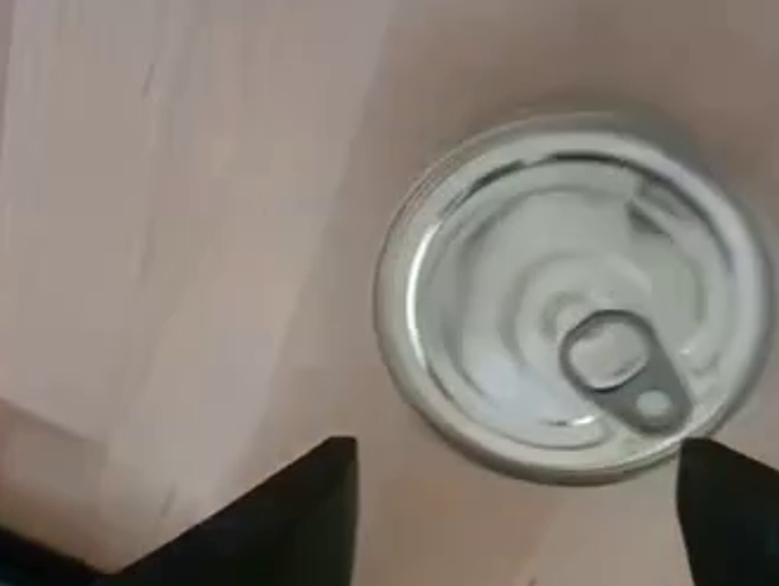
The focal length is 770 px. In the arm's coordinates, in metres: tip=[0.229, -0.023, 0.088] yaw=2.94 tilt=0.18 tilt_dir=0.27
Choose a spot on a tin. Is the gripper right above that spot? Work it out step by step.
Tin: pixel (581, 294)
Going straight down, the gripper lands at: (524, 317)
Gap right in the picture ≈ 0.012 m
Gap up in the picture ≈ 0.006 m
Picture right, in the arm's axes = (cos(yaw), sin(yaw)) = (cos(2.94), sin(2.94)) = (-0.980, 0.200)
Picture up, in the arm's axes = (-sin(yaw), cos(yaw)) = (-0.200, -0.980)
Move = gap right × picture right + gap up × picture up = 0.012 × (-0.980, 0.200) + 0.006 × (-0.200, -0.980) = (-0.013, -0.003) m
Goal = tip + move = (0.229, -0.023) + (-0.013, -0.003) = (0.216, -0.026) m
Length of the move = √((-0.013)² + (-0.003)²) = 0.013 m
Lined up (within 0.02 m)? 0.013 < 0.02, so yes
